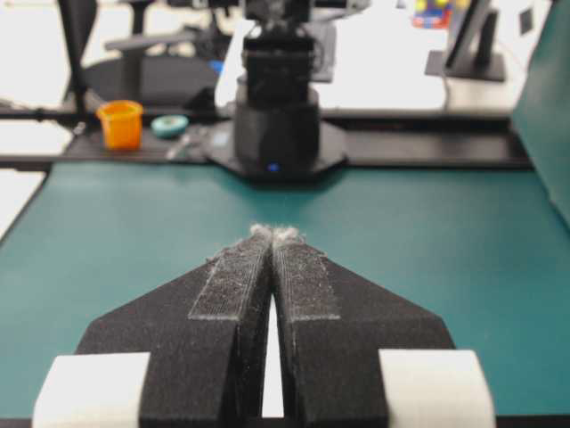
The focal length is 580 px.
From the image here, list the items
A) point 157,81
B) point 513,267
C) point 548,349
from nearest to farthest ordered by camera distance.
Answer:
point 548,349
point 513,267
point 157,81

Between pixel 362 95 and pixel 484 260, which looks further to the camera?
pixel 362 95

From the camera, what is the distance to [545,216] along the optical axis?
29.27 inches

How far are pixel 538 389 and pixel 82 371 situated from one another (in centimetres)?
50.2

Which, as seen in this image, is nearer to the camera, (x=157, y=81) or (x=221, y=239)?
(x=221, y=239)

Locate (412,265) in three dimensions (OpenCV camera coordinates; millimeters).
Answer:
(147, 48, 646)

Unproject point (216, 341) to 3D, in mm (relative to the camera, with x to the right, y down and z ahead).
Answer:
(-9, 17, 81)

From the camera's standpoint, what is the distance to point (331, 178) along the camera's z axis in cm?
81.9

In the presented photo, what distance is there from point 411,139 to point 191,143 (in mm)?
355

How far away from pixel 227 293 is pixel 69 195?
715 millimetres

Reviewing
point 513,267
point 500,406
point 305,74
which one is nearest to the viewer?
point 500,406

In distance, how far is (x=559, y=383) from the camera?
1.648ft

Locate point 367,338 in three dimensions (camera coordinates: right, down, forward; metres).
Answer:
(0.012, 0.016, 0.081)

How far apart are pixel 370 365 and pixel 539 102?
0.850 metres

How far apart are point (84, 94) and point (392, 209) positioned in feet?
1.971

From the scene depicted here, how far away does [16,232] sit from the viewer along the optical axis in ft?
2.255

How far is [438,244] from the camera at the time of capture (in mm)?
683

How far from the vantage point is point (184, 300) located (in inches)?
3.84

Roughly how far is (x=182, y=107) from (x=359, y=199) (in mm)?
438

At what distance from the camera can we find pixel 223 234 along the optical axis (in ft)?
2.268

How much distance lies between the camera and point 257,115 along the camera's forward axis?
782mm

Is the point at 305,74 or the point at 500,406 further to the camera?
the point at 305,74

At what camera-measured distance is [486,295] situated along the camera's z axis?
1.978 ft
